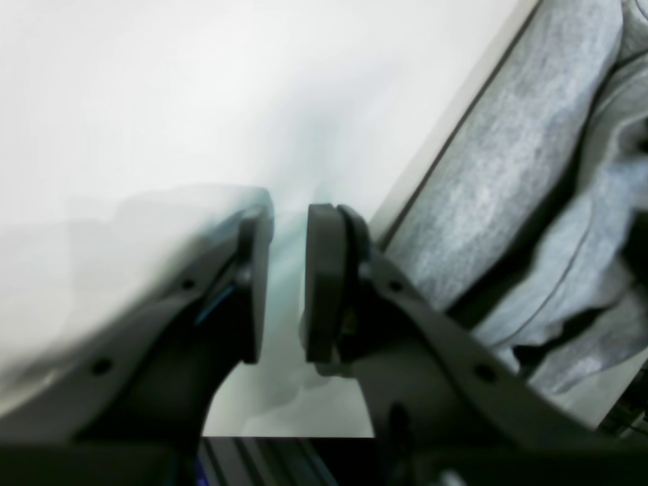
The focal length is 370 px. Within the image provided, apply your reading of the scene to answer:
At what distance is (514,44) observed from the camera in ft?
0.505

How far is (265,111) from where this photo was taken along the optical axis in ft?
0.388

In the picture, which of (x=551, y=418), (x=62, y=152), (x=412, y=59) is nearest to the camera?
(x=551, y=418)

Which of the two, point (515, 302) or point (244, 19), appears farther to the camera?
point (515, 302)

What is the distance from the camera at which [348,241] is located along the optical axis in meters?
0.099

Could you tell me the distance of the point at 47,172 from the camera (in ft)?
0.317

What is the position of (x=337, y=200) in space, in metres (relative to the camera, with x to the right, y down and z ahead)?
(0.005, -0.017, 0.146)

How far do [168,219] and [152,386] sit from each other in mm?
68

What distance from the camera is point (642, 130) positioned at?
15.5 cm

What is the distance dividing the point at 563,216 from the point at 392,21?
4.07 inches

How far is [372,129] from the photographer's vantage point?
14.0 cm

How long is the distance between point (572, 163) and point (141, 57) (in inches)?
6.33

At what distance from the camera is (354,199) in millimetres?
149

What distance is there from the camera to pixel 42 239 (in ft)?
0.338

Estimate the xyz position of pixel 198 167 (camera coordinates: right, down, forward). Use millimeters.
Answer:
(-40, -24, 115)

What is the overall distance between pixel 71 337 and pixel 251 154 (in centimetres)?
8.7

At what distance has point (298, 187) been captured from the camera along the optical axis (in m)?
0.135

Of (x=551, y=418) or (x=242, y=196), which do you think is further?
(x=242, y=196)

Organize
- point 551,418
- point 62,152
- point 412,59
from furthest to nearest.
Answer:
point 412,59 > point 62,152 > point 551,418

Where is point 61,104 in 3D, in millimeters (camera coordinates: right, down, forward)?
(-69, -36, 92)
